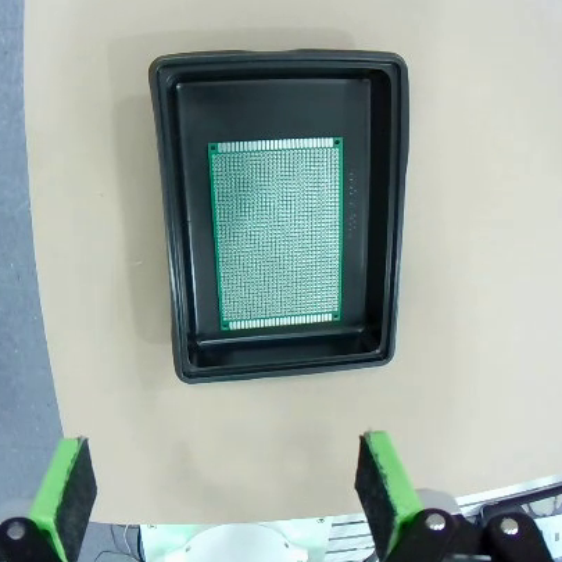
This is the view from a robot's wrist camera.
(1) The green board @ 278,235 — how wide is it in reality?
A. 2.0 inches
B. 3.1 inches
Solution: B. 3.1 inches
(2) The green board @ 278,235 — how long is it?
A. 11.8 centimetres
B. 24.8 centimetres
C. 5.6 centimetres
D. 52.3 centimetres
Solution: A. 11.8 centimetres
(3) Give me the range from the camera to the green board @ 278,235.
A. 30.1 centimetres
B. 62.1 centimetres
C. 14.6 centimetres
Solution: A. 30.1 centimetres
